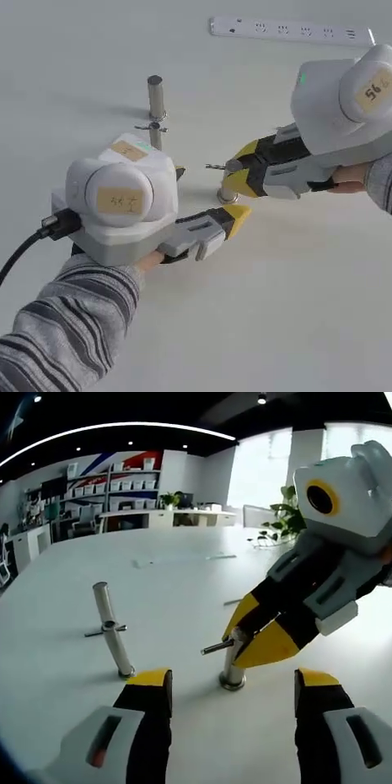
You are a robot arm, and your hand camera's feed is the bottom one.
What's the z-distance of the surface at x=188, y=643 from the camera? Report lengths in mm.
The camera is separated from the surface at x=188, y=643 by 206 millimeters.
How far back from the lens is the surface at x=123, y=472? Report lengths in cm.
The surface at x=123, y=472 is at a depth of 390 centimeters.
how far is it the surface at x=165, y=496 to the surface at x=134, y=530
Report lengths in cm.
The distance separating the surface at x=165, y=496 and the surface at x=134, y=530 is roughly 259 centimeters.
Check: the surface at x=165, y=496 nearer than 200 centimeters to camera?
no
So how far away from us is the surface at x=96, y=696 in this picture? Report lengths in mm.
The surface at x=96, y=696 has a depth from the camera of 129 millimeters.
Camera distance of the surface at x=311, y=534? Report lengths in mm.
The distance from the camera to the surface at x=311, y=534 is 131 millimeters.
